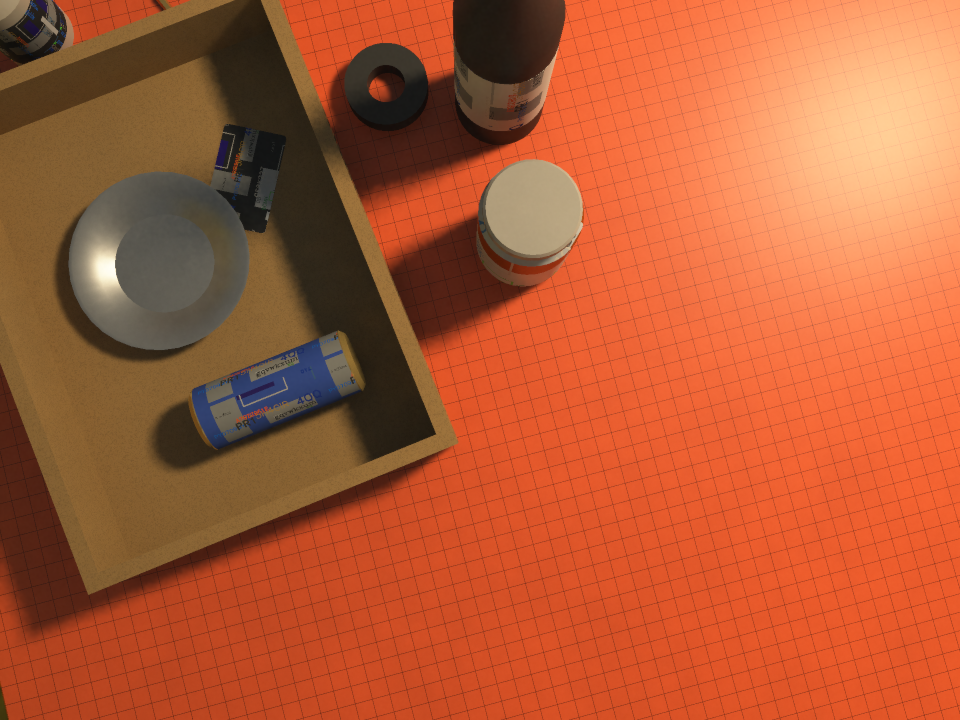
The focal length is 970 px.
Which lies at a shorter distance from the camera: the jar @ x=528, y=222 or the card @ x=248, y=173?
jar

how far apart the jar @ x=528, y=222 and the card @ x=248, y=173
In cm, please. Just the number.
27.1

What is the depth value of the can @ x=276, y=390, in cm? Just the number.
76.2

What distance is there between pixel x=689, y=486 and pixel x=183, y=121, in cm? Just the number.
52.9

